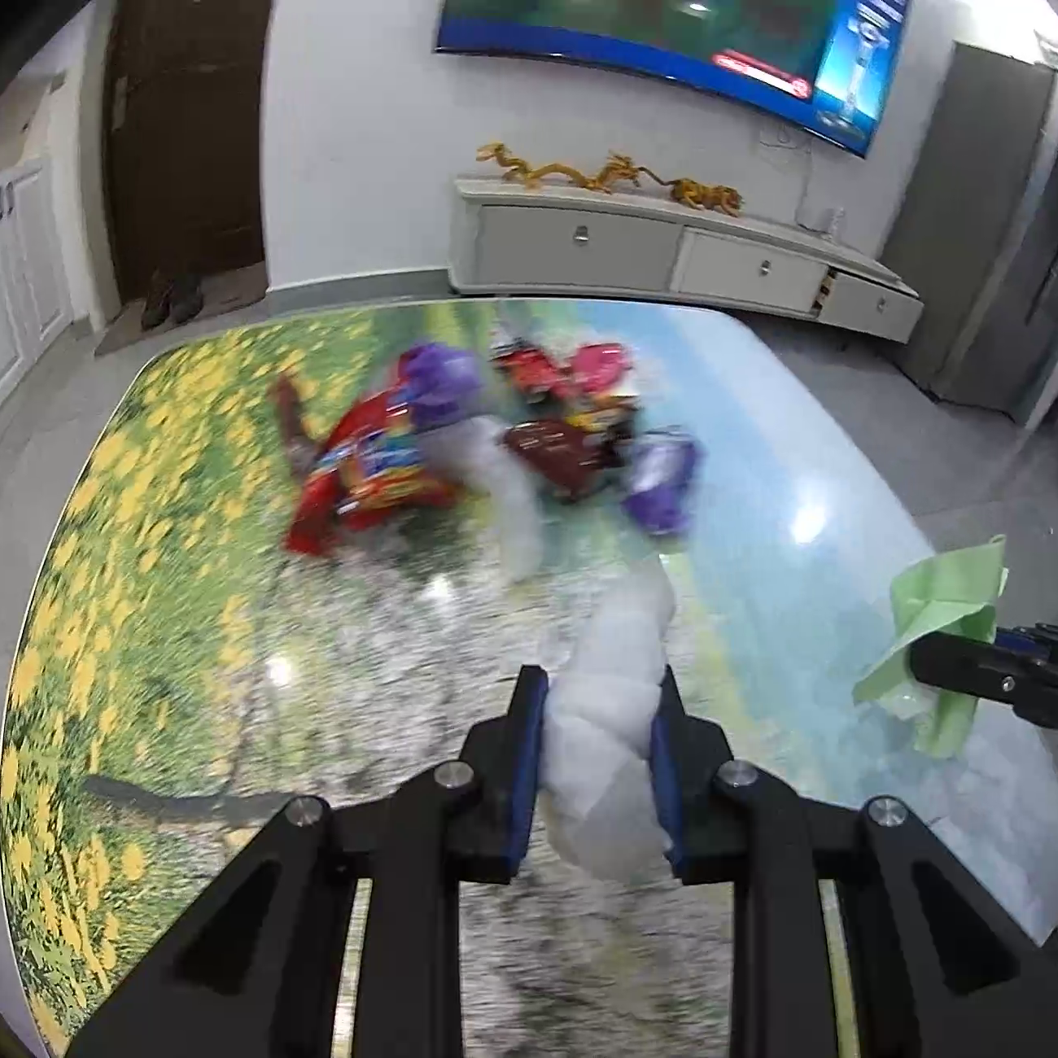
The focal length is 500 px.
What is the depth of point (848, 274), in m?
1.436
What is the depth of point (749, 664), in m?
0.212
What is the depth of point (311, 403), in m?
0.274
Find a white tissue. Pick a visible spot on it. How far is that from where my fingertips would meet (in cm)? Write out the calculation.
Where the fingertips would meet: pixel (596, 678), depth ≈ 13.1 cm
White tissue: pixel (601, 817), depth ≈ 9.2 cm
Ahead = object depth − fingertip depth = 9.2 − 13.1 = -3.9 cm
Right of the fingertips ≈ 0.1 cm
Down from the fingertips ≈ 2.0 cm
Distance = √(ahead² + right² + down²) = √((-3.9)² + 0.1² + 2.0²) = 4.4 cm
